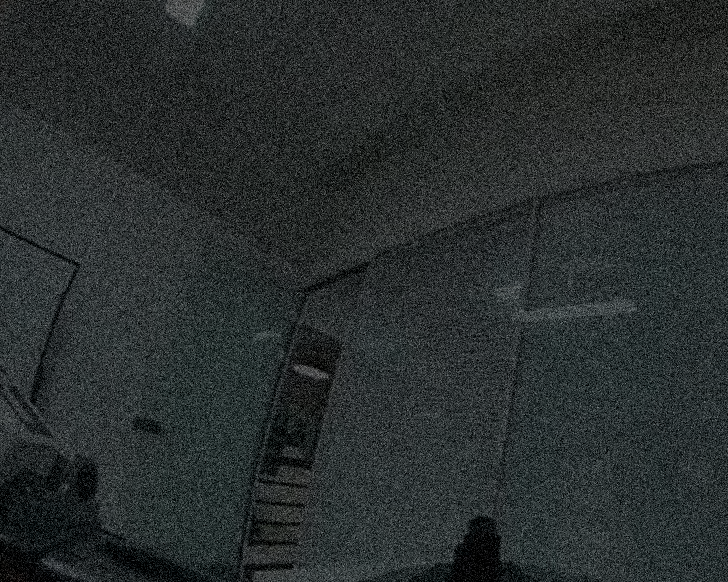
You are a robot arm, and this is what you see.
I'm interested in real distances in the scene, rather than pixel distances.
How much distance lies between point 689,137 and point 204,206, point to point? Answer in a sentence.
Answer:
In the real scene, point 689,137 and point 204,206 are separated by 303 cm, point to point.
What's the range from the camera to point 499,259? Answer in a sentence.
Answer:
The image puts point 499,259 at a depth of 141 cm.
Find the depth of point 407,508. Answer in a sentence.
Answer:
In camera coordinates, point 407,508 has a depth of 109 cm.
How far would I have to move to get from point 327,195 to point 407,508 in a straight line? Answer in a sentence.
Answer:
The vector from point 327,195 to point 407,508 has a length of 295 cm.
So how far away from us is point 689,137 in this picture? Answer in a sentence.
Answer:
In camera coordinates, point 689,137 has a depth of 97 cm.
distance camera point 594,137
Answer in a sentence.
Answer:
From the lens, point 594,137 is about 136 cm away.
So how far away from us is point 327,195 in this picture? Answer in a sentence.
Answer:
The distance from the camera to point 327,195 is 344 cm.
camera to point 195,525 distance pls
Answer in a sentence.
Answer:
Seen from the camera, point 195,525 lies at a depth of 197 cm.
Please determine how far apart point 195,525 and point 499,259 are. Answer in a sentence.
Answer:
Point 499,259 lies at a distance from point 195,525 of about 252 cm.
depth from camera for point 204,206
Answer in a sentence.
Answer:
In this image, the depth of point 204,206 is roughly 275 cm.
